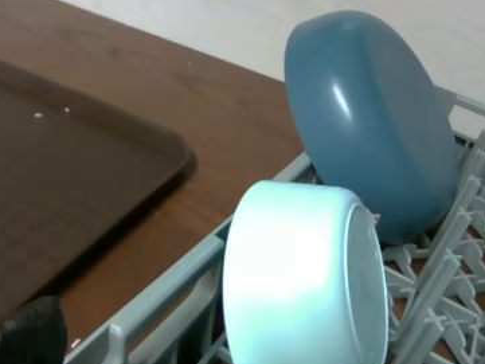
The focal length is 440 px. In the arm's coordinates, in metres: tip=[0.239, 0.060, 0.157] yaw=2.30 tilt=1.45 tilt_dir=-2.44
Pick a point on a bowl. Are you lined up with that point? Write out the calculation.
Bowl: at (302, 296)
Going straight down, the gripper lands: below the image
Offset right in the image ≈ 0.015 m
Offset up in the image ≈ 0.057 m
Image right, in the arm's axes = (cos(yaw), sin(yaw)) = (cos(2.30), sin(2.30)) = (-0.666, 0.746)
Image up, in the arm's axes = (-sin(yaw), cos(yaw)) = (-0.746, -0.666)
Move = offset right × image right + offset up × image up = 0.015 × (-0.666, 0.746) + 0.057 × (-0.746, -0.666) = (-0.053, -0.027) m
Target = tip + move = (0.239, 0.060) + (-0.053, -0.027) = (0.186, 0.033) m
Distance to move = √((-0.053)² + (-0.027)²) = 0.059 m
Lined up (within 0.02 m)? 0.059 ≥ 0.02, so no
